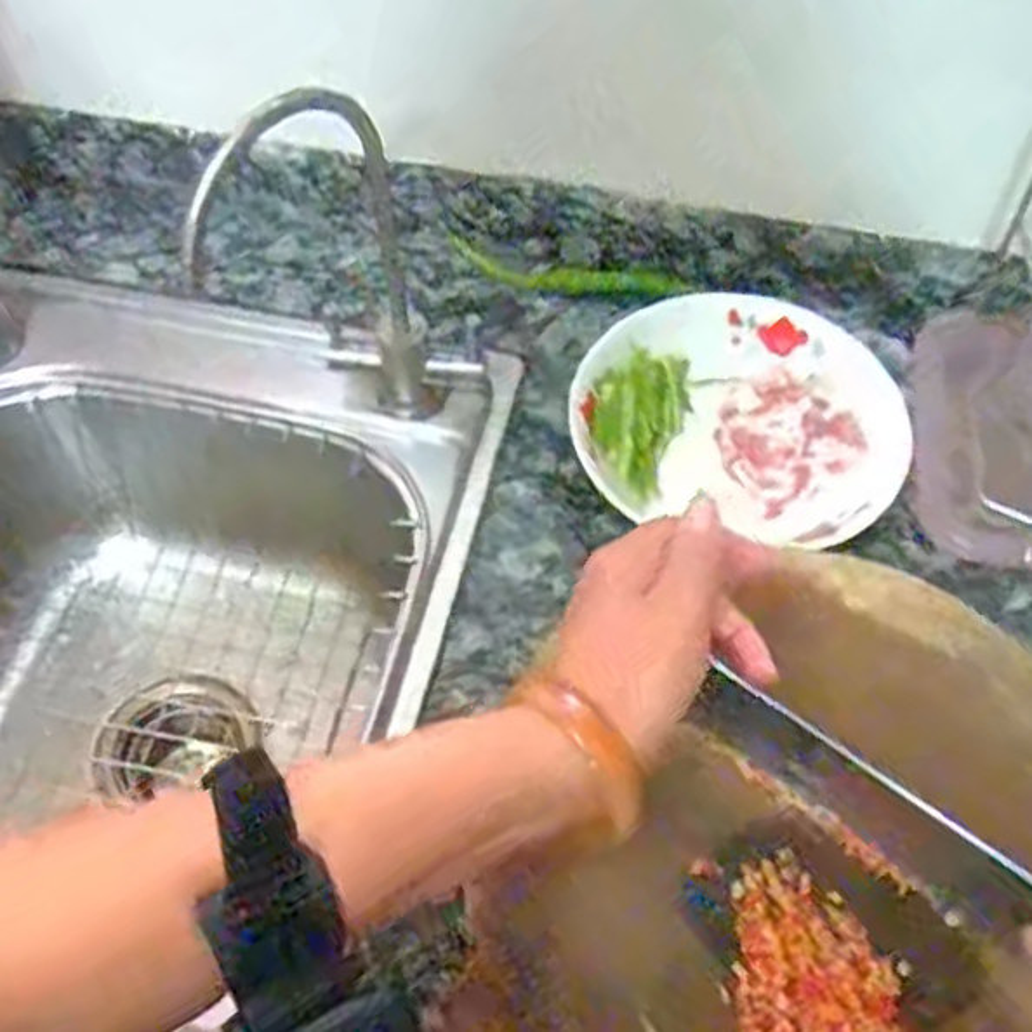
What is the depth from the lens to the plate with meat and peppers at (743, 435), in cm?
63.8
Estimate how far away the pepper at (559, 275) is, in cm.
71.6
